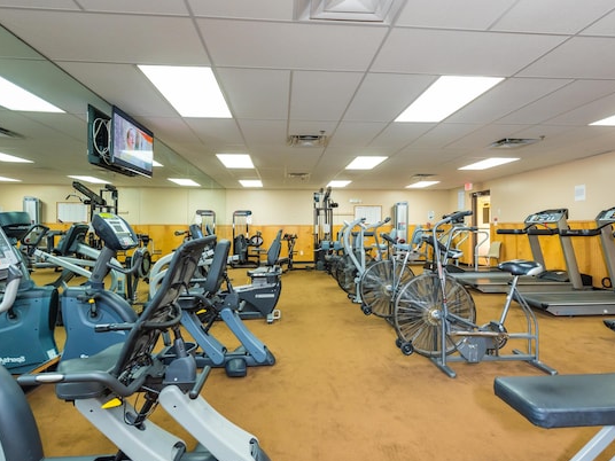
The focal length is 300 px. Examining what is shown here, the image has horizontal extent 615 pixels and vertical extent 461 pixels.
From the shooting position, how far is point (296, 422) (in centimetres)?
197

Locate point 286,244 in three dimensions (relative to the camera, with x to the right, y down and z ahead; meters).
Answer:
(-0.76, 0.51, 10.81)

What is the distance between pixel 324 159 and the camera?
6.04 m

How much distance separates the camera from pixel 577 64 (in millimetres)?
2548

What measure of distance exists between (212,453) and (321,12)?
8.24 feet

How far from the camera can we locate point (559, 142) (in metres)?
4.84

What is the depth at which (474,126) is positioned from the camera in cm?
414

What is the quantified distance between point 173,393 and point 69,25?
2477mm

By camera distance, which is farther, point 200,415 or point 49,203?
point 49,203

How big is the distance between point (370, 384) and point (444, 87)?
2871 mm

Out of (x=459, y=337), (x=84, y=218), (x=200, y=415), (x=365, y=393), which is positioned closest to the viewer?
(x=200, y=415)

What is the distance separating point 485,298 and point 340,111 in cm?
424

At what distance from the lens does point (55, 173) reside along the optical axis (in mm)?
5594

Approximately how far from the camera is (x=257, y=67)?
2600 millimetres

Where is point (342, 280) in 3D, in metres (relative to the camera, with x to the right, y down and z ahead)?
(0.67, 0.95, 5.77)

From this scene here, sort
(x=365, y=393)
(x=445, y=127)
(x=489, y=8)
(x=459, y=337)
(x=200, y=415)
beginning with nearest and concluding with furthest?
(x=200, y=415) < (x=489, y=8) < (x=365, y=393) < (x=459, y=337) < (x=445, y=127)

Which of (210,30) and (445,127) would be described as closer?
(210,30)

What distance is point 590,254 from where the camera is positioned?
228 inches

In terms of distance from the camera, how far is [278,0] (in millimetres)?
1841

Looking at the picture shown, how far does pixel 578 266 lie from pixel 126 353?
25.6 feet

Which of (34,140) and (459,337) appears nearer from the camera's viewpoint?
(459,337)

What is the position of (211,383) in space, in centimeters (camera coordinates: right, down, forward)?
(-77, 123, 246)

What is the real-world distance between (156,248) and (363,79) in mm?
6411
